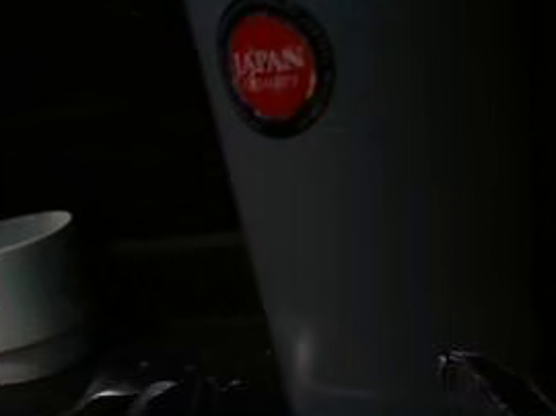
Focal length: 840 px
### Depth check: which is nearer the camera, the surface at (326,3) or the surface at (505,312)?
surface at (326,3)

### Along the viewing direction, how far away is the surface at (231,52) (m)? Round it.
0.29

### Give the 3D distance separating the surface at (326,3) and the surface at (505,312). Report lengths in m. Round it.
0.14

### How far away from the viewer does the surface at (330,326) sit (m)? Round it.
0.31

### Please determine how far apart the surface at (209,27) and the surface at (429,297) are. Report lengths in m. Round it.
0.13

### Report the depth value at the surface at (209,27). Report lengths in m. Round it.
0.29

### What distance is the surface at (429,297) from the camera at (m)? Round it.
0.30

